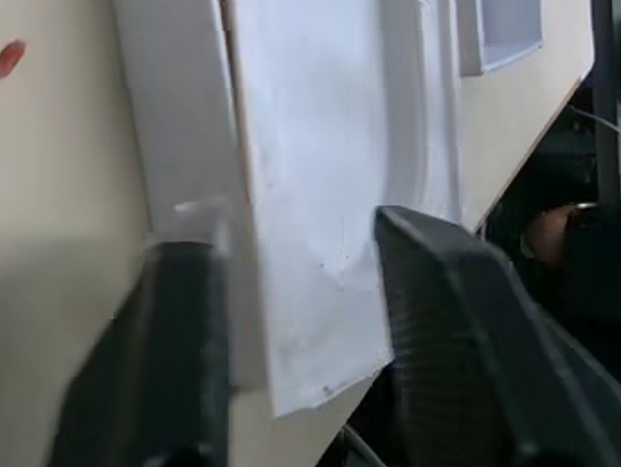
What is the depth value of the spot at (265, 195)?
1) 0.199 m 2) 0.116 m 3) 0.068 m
2) 0.116 m
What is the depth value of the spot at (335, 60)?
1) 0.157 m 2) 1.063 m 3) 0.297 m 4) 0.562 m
1) 0.157 m
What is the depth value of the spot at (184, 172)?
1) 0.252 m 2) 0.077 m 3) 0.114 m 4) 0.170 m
3) 0.114 m
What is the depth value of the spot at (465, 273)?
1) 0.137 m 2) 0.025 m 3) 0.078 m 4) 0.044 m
3) 0.078 m
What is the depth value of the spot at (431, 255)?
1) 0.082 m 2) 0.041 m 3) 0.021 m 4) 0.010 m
1) 0.082 m
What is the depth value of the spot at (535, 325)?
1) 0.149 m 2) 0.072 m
2) 0.072 m
